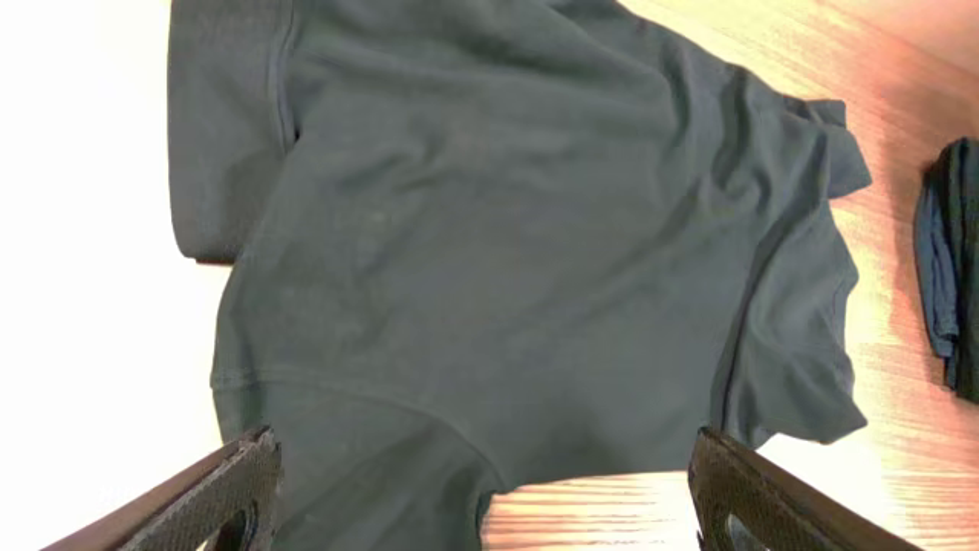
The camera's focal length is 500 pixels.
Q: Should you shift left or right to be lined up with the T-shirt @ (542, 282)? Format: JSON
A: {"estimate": "right"}
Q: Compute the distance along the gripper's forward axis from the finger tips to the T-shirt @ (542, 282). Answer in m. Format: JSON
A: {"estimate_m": 0.252}
